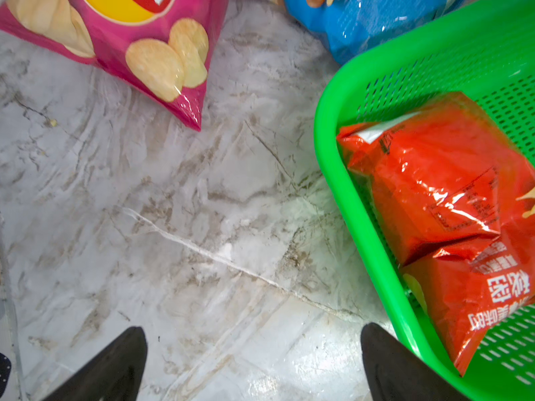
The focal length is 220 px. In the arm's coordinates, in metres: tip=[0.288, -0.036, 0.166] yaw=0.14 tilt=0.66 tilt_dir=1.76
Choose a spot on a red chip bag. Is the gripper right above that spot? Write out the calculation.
Red chip bag: at (467, 206)
Spot straight below the gripper: (257, 286)
Gap right in the image: about 0.150 m
Gap up in the image: about 0.062 m
Image right, in the arm's axes = (cos(yaw), sin(yaw)) = (cos(0.14), sin(0.14)) = (0.990, 0.140)
Image up, in the arm's axes = (-sin(yaw), cos(yaw)) = (-0.140, 0.990)
Move = gap right * image right + gap up * image up = 0.150 * (0.990, 0.140) + 0.062 * (-0.140, 0.990) = (0.140, 0.082) m
New position = tip + move = (0.288, -0.036) + (0.140, 0.082) = (0.428, 0.046) m
Distance to move = sqrt(0.140^2 + 0.082^2) = 0.162 m
Lined up (within 0.02 m)? 0.162 >= 0.02, so no
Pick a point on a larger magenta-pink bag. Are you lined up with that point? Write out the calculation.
Larger magenta-pink bag: at (150, 40)
Spot straight below the gripper: (257, 286)
Gap right in the image: about -0.098 m
Gap up in the image: about 0.217 m
Image right, in the arm's axes = (cos(yaw), sin(yaw)) = (cos(0.14), sin(0.14)) = (0.990, 0.140)
Image up, in the arm's axes = (-sin(yaw), cos(yaw)) = (-0.140, 0.990)
Move = gap right * image right + gap up * image up = -0.098 * (0.990, 0.140) + 0.217 * (-0.140, 0.990) = (-0.127, 0.201) m
New position = tip + move = (0.288, -0.036) + (-0.127, 0.201) = (0.161, 0.165) m
Distance to move = sqrt((-0.127)^2 + 0.201^2) = 0.238 m
Lined up (within 0.02 m)? 0.238 >= 0.02, so no
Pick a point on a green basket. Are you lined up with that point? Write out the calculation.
Green basket: at (500, 50)
Spot straight below the gripper: (257, 286)
Gap right in the image: about 0.232 m
Gap up in the image: about 0.208 m
Image right, in the arm's axes = (cos(yaw), sin(yaw)) = (cos(0.14), sin(0.14)) = (0.990, 0.140)
Image up, in the arm's axes = (-sin(yaw), cos(yaw)) = (-0.140, 0.990)
Move = gap right * image right + gap up * image up = 0.232 * (0.990, 0.140) + 0.208 * (-0.140, 0.990) = (0.201, 0.238) m
New position = tip + move = (0.288, -0.036) + (0.201, 0.238) = (0.489, 0.202) m
Distance to move = sqrt(0.201^2 + 0.238^2) = 0.312 m
Lined up (within 0.02 m)? 0.312 >= 0.02, so no
